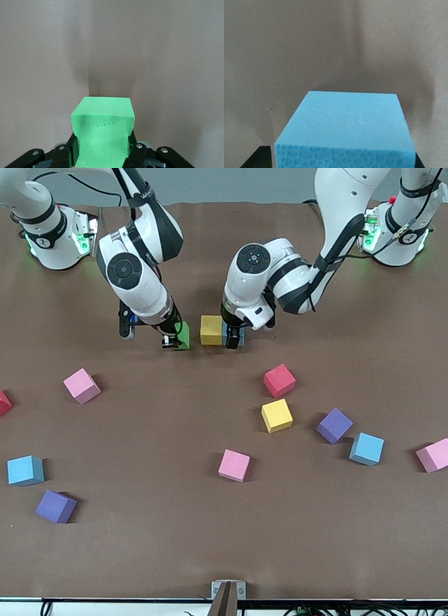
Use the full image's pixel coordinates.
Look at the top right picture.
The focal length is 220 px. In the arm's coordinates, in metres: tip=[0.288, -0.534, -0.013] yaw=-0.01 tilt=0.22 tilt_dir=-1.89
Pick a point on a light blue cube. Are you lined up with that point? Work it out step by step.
Light blue cube: at (346, 147)
Going straight down, the gripper lands at: (336, 159)
Gap right in the picture ≈ 0.013 m
Gap up in the picture ≈ 0.052 m
Picture right, in the arm's axes = (cos(yaw), sin(yaw)) = (cos(-0.01), sin(-0.01)) = (1.000, -0.010)
Picture up, in the arm's axes = (-sin(yaw), cos(yaw)) = (0.010, 1.000)
Move = gap right · picture right + gap up · picture up = 0.013 · (1.000, -0.010) + 0.052 · (0.010, 1.000) = (0.014, 0.052) m
Goal = tip + move = (0.288, -0.534) + (0.014, 0.052) = (0.302, -0.482) m
Length of the move = √(0.014² + 0.052²) = 0.054 m
Lined up (within 0.02 m)? 0.054 ≥ 0.02, so no
